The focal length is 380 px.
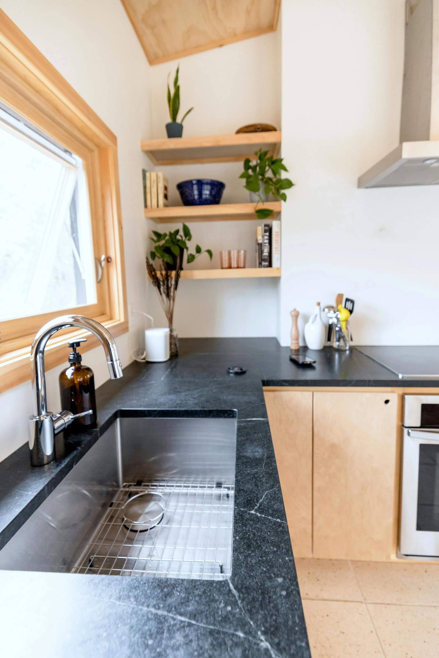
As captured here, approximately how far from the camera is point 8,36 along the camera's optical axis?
3.13 ft

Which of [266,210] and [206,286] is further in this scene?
[206,286]

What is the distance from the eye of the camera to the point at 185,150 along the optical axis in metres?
2.21

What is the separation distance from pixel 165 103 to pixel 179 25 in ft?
1.39

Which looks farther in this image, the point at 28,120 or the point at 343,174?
the point at 343,174

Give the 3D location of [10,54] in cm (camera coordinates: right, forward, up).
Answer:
(-55, 101, 73)

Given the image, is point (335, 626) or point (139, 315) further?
point (139, 315)

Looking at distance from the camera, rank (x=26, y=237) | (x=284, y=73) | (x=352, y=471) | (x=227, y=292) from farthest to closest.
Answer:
(x=227, y=292) → (x=284, y=73) → (x=352, y=471) → (x=26, y=237)

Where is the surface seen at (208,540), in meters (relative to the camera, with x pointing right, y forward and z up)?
(-0.03, 0.94, -0.52)

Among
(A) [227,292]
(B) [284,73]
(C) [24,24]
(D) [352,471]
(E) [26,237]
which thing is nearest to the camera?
(C) [24,24]

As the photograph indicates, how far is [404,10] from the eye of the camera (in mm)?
1957

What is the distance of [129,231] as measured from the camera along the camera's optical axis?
1.96 metres

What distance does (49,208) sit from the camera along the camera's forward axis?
1426mm

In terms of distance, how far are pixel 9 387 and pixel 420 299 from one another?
205cm

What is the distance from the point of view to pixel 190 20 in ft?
6.86

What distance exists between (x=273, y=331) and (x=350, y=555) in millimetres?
1320

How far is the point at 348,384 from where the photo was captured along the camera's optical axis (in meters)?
1.56

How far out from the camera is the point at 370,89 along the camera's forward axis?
2031 millimetres

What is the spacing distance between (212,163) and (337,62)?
868mm

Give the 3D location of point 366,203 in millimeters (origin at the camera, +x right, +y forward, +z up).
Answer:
(807, 2100, 689)

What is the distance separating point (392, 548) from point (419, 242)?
5.04 ft

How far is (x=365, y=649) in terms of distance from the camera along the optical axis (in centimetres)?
135

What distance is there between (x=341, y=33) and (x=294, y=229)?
3.38 ft
